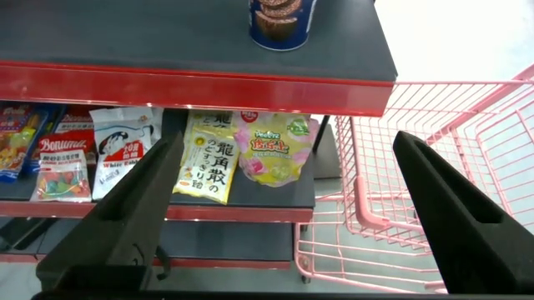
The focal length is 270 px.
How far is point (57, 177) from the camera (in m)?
0.618
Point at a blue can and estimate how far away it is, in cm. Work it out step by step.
Pixel: (280, 17)
Endpoints: (249, 25), (309, 25)
Size in the image = 309 - 249 = 60 px
Actual size ≈ 6.1 cm
Distance = focal length · actual size / size in the image = 270 · 6.1 / 60 = 27.4 cm
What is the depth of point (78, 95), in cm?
27.6
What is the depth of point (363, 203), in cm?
43.2
